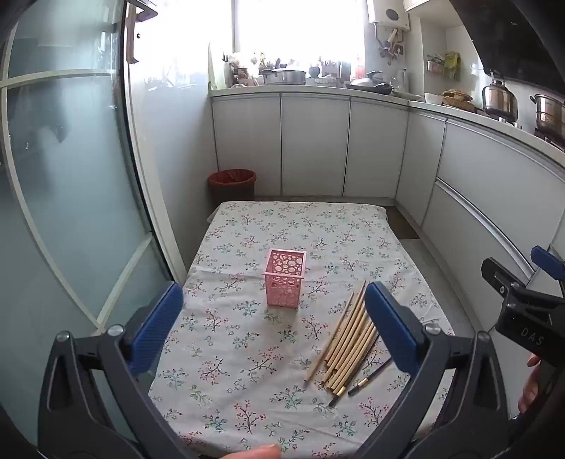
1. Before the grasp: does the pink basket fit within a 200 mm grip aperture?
yes
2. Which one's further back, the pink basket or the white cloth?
the pink basket
